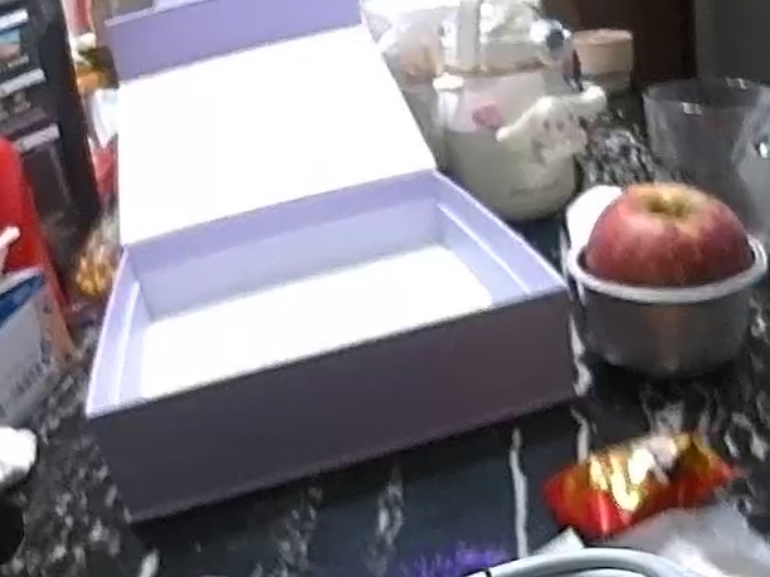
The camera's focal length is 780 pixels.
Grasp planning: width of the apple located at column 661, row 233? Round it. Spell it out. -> three inches
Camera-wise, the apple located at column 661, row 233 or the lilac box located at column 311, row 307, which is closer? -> the apple
